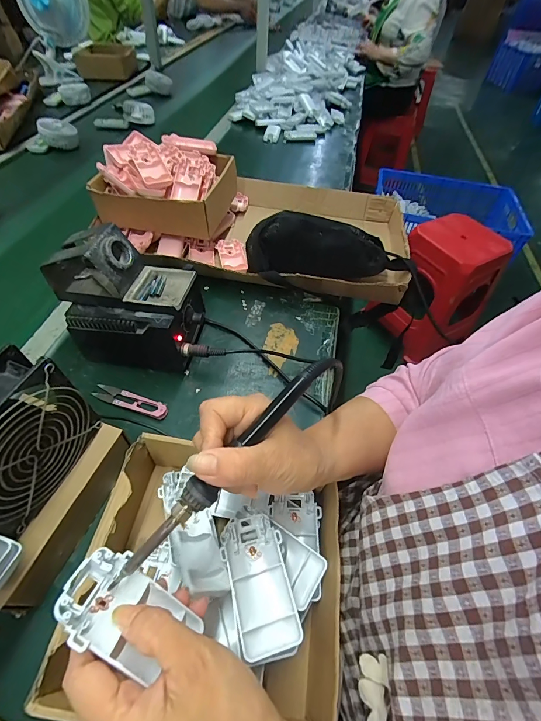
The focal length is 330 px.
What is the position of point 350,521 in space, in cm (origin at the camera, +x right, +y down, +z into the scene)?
(8.9, 17.7, 36.9)

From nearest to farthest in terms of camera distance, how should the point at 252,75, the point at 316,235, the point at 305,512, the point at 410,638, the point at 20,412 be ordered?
the point at 410,638 → the point at 20,412 → the point at 305,512 → the point at 316,235 → the point at 252,75

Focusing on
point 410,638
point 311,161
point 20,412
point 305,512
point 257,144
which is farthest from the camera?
point 257,144

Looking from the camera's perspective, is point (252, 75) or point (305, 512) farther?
point (252, 75)

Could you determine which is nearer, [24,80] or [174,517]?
[174,517]

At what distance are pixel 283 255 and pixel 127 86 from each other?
120.2 centimetres

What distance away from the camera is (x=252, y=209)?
754 millimetres

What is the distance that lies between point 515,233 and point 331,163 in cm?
100.9

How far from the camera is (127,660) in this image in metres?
0.19

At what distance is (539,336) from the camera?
219mm

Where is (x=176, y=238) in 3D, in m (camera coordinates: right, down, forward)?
(-0.170, -0.221, 0.606)

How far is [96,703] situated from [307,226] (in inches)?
21.69

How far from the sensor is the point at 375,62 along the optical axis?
5.993ft

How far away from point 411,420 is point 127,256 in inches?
14.15

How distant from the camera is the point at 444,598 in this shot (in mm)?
206

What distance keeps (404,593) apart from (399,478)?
0.08 metres

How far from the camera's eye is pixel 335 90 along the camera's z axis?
1242 mm

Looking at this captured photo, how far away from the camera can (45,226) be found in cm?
73.9

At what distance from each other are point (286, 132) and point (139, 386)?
983 mm

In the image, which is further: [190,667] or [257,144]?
[257,144]

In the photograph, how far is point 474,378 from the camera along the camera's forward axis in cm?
24.2

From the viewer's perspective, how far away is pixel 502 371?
0.23 metres

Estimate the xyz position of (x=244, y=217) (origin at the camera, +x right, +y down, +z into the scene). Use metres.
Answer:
(-0.057, -0.314, 0.732)
